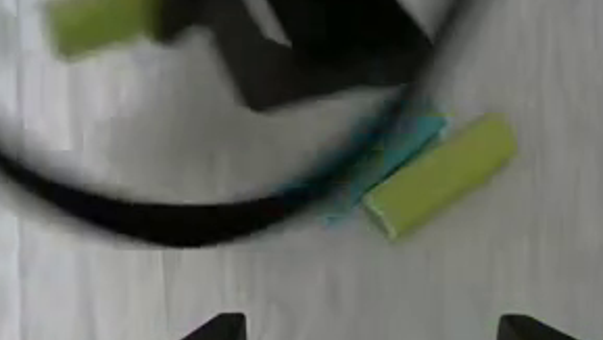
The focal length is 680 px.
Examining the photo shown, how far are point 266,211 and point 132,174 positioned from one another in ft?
0.207

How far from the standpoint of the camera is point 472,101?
0.339 m

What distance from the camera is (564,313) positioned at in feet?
1.031

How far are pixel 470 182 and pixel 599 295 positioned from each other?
8.5 cm

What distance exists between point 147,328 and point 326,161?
11.2cm

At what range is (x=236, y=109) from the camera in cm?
32.2

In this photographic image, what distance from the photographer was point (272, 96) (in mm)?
177

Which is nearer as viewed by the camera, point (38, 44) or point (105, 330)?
point (105, 330)

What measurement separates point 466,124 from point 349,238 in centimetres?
8.3

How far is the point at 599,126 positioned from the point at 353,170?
132mm

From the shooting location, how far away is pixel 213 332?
0.096m

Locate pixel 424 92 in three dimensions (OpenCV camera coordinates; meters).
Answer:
(0.060, -0.037, 0.336)

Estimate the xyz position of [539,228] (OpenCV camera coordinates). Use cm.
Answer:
(11.4, 2.9, 32.5)

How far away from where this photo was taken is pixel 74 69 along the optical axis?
0.318 m

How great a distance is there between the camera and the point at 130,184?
0.306 metres

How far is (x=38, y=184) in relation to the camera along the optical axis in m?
0.300

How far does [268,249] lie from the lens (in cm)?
30.5

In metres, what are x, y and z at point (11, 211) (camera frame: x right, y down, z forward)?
(-0.128, 0.019, 0.295)

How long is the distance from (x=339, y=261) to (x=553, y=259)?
0.104m
